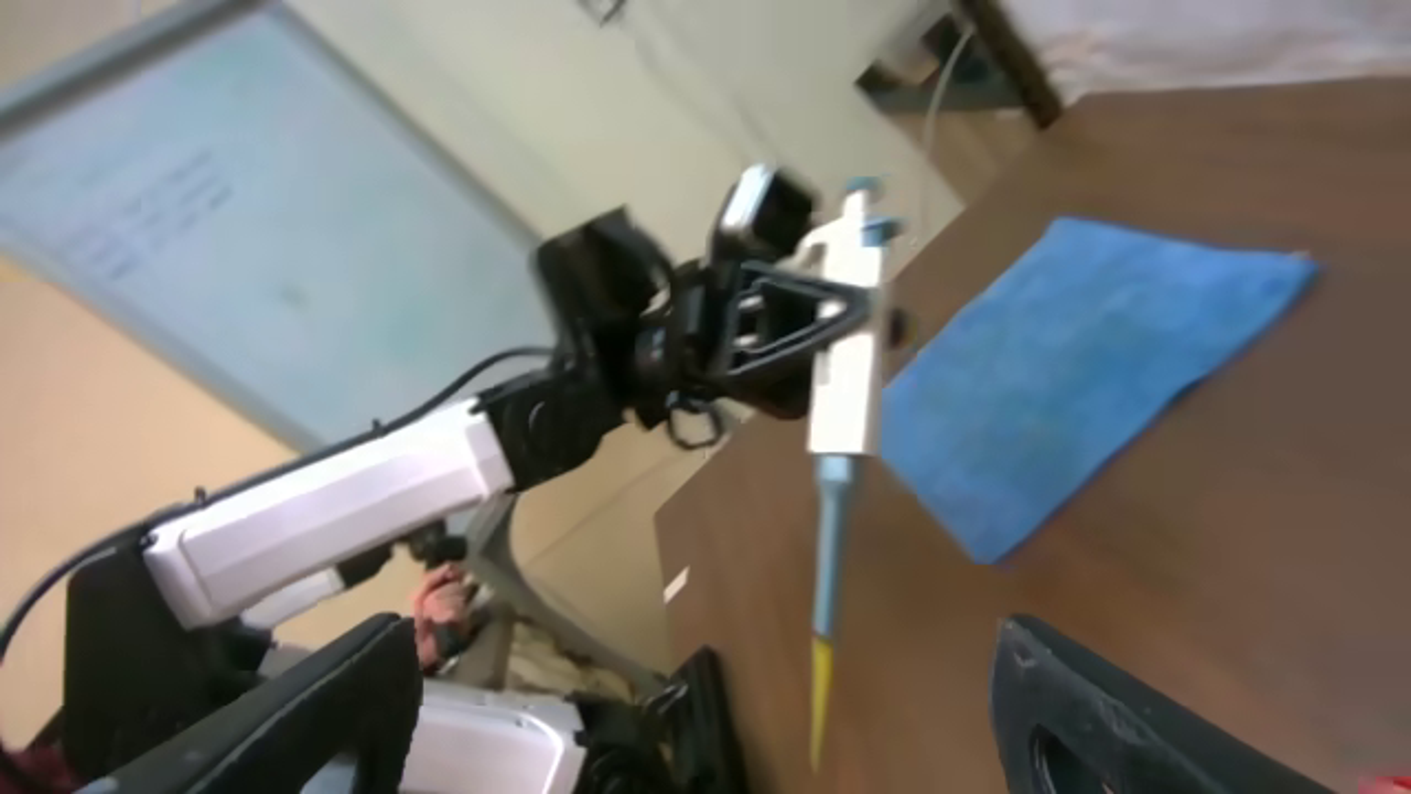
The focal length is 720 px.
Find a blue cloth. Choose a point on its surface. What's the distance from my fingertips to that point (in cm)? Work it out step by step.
Where the fingertips would meet: pixel (702, 622), depth: about 9.9 cm
Blue cloth: pixel (1125, 307), depth: about 60.5 cm
Ahead = object depth - fingertip depth = 60.5 - 9.9 = 50.6 cm
Right of the fingertips: about 35.8 cm
Down from the fingertips: about -10.9 cm
Total distance = sqrt(ahead^2 + right^2 + down^2) = sqrt(50.6^2 + 35.8^2 + (-10.9)^2) = 62.9 cm
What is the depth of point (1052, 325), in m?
0.66
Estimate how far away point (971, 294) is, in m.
0.81
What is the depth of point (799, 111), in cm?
174.1
